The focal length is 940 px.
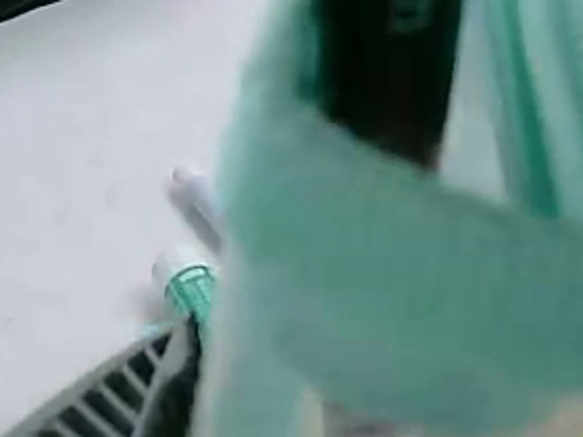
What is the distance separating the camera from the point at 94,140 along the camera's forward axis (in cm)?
40.5

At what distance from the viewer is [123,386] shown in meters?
0.117

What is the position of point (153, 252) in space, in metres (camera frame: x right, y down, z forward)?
(-0.052, 0.013, 0.354)

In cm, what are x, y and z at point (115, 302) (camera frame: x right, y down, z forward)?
(-6.3, 3.0, 33.8)

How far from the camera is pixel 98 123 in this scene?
0.413 meters

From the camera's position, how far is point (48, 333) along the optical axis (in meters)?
0.330

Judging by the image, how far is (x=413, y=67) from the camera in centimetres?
7.9

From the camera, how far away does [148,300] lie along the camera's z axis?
0.338m

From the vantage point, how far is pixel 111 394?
114 mm

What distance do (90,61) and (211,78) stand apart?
0.063 m

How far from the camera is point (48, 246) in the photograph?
0.361m
